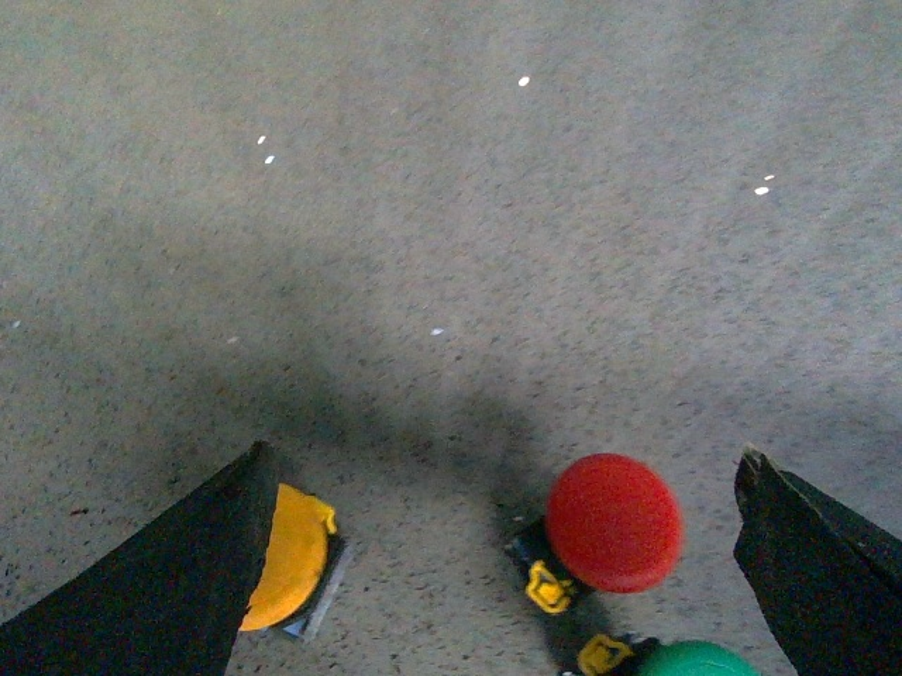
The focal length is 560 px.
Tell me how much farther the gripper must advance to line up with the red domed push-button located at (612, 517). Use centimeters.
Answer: About 3.3 centimeters.
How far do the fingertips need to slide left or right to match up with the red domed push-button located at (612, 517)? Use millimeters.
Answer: Roughly 36 millimeters to the right.
